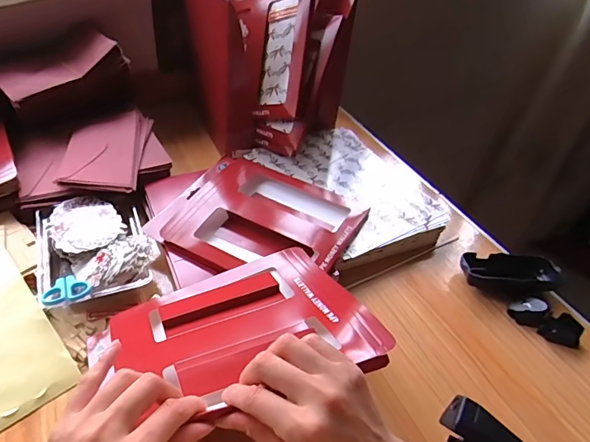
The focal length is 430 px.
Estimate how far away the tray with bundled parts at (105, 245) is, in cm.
54.3
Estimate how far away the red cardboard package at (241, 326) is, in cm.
40.6
